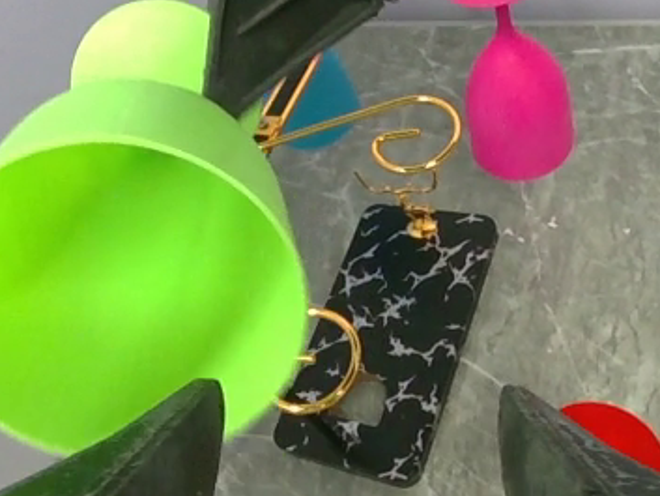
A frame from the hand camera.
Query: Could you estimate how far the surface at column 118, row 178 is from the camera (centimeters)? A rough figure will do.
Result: 23 cm
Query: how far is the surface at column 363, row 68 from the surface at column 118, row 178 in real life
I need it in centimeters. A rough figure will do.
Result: 70 cm
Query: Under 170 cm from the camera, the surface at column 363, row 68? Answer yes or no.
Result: yes
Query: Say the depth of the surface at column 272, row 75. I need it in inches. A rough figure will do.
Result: 12 in
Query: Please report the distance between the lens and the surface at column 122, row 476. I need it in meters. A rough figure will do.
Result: 0.09 m
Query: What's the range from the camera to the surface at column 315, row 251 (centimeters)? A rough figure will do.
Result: 77 cm
